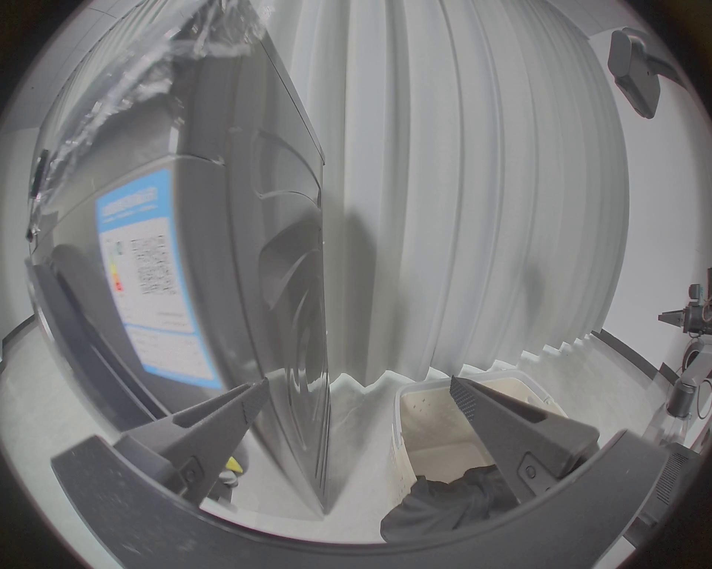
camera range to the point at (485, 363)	81.4 cm
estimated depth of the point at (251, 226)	11.1 cm
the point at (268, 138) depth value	11.6 cm
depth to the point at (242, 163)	8.9 cm
